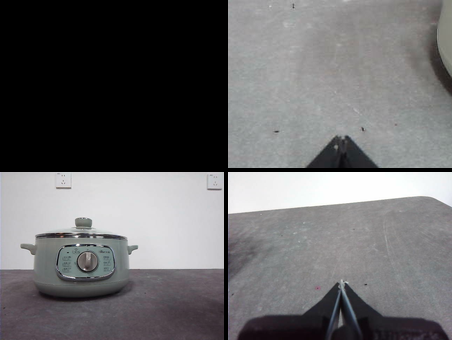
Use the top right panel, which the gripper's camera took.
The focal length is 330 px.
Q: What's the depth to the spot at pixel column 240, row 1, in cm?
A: 49.0 cm
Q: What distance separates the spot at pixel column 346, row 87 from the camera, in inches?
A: 12.6 in
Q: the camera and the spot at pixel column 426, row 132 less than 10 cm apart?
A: No
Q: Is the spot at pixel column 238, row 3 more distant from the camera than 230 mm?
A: Yes
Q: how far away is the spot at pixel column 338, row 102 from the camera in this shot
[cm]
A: 30.4 cm
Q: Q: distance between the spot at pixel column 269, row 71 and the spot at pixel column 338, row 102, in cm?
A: 9.0 cm
